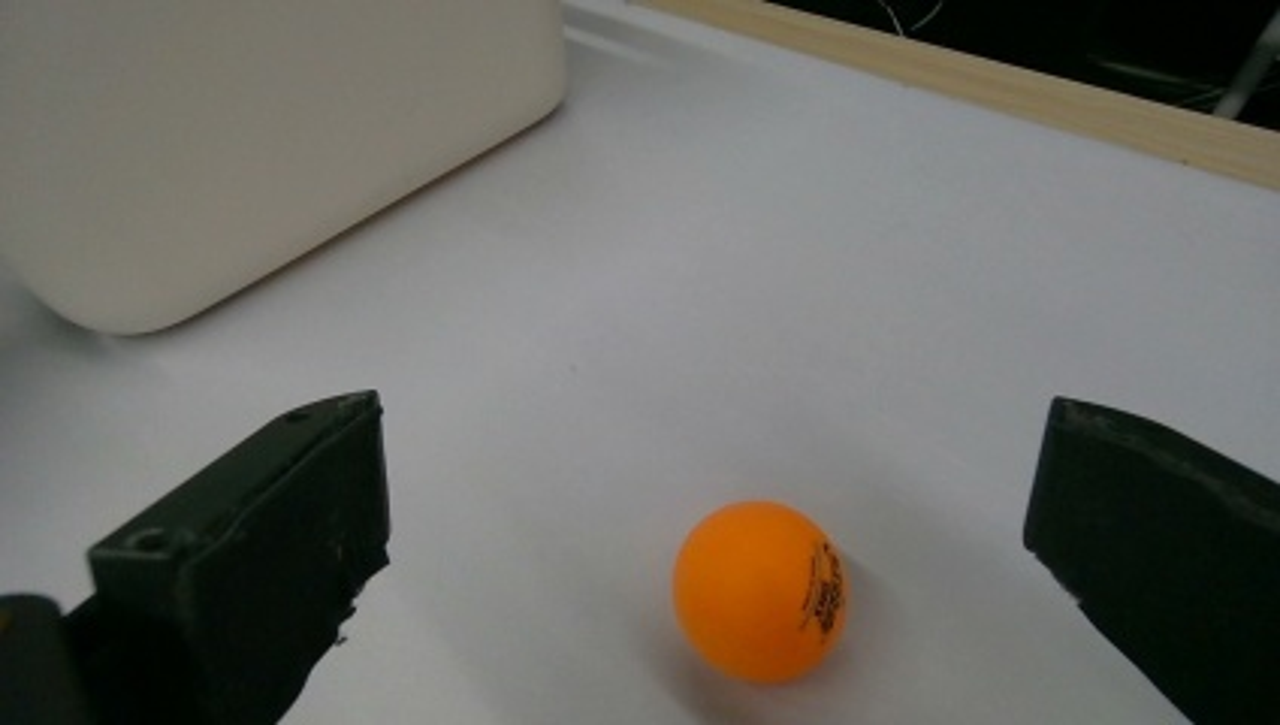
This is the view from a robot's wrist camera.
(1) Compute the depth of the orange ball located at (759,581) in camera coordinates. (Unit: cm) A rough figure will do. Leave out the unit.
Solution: 14
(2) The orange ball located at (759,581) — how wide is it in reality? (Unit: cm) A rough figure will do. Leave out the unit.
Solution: 4
